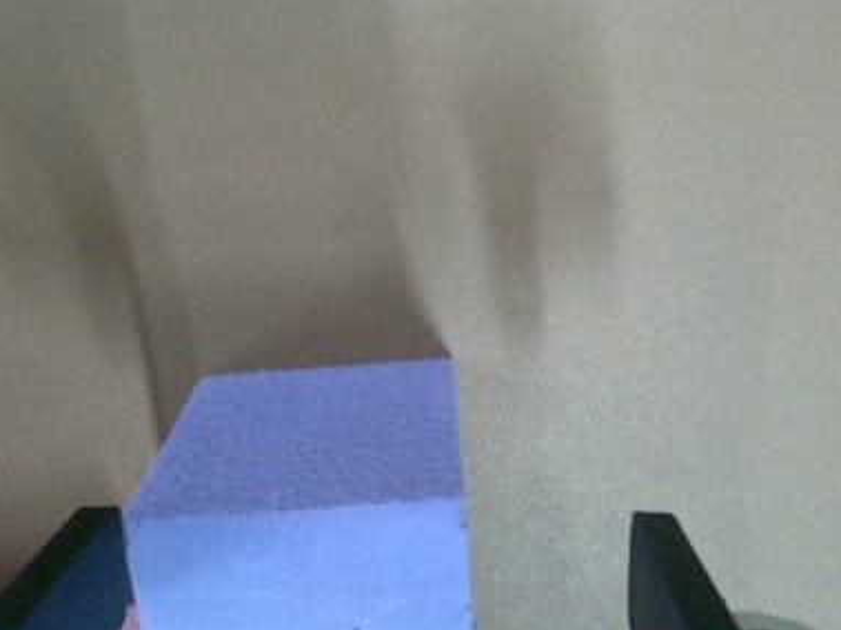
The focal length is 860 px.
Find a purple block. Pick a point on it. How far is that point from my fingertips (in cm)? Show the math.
Where the fingertips would meet: pixel (376, 560), depth ≈ 16.4 cm
Purple block: pixel (298, 515), depth ≈ 13.9 cm
Ahead = object depth - fingertip depth = 13.9 - 16.4 = -2.5 cm
Right of the fingertips ≈ -1.1 cm
Down from the fingertips ≈ -1.7 cm
Distance = √(ahead² + right² + down²) = √((-2.5)² + (-1.1)² + (-1.7)²) = 3.2 cm
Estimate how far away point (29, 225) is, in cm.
19.1
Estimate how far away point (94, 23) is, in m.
0.181
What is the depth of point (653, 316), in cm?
19.8
